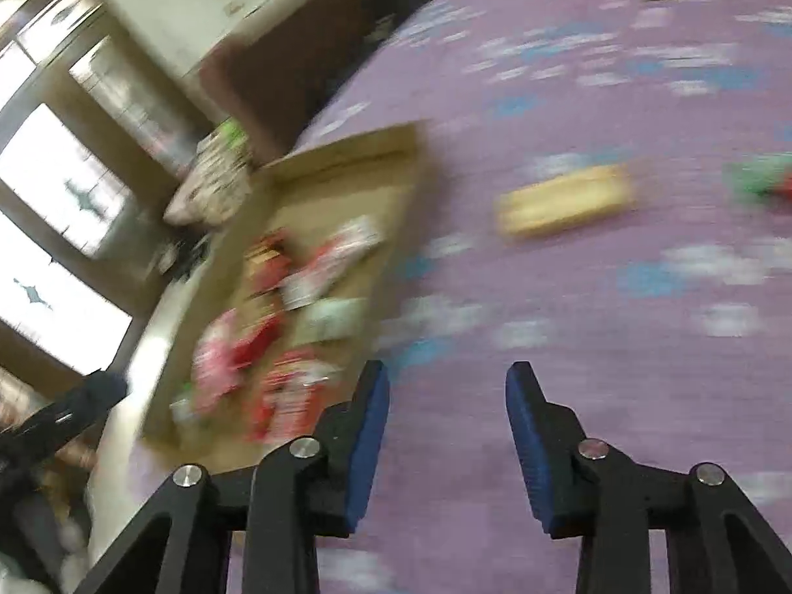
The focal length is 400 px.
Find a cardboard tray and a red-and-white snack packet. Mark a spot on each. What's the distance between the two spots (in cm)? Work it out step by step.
Cardboard tray: pixel (380, 175), depth ≈ 33.5 cm
Red-and-white snack packet: pixel (358, 237), depth ≈ 28.1 cm
Gap across the image ≈ 5.8 cm
Depth gap = 33.5 - 28.1 = 5.4 cm
Distance = √(gap across the image² + depth gap²) = √(5.8² + 5.4²) = 7.9 cm
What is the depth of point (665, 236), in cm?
18.9
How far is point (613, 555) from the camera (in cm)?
4.8
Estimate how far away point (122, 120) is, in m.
2.148
